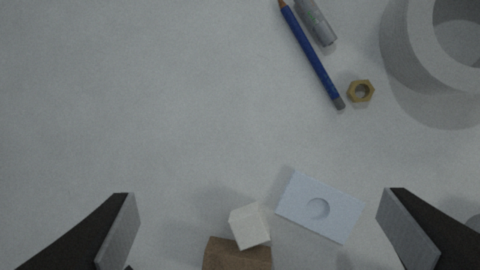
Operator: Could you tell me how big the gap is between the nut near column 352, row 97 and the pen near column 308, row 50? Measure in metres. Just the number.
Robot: 0.007
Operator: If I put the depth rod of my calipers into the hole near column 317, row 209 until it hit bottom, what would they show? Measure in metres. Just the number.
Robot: 0.004
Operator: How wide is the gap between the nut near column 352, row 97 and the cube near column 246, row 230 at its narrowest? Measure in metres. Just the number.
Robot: 0.127
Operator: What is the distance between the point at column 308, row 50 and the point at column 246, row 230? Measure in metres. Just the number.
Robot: 0.168
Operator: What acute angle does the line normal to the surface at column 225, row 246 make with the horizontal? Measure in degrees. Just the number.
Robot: 0
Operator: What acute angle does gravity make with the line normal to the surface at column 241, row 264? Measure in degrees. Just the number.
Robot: 0
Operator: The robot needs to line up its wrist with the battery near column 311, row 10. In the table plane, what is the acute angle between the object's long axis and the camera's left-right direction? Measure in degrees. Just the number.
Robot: 57
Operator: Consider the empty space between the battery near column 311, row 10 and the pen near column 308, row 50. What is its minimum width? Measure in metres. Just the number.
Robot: 0.005
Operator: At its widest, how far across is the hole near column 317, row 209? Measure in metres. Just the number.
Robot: 0.022
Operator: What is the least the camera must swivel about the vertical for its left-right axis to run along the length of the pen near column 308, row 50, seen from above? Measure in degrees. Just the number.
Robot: 59
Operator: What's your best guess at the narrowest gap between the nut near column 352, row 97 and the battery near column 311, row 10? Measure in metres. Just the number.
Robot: 0.038
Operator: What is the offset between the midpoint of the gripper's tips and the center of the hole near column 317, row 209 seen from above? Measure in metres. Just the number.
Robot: 0.076
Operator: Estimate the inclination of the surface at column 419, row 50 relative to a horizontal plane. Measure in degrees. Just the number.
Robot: 0
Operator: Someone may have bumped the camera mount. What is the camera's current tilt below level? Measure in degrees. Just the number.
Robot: 83
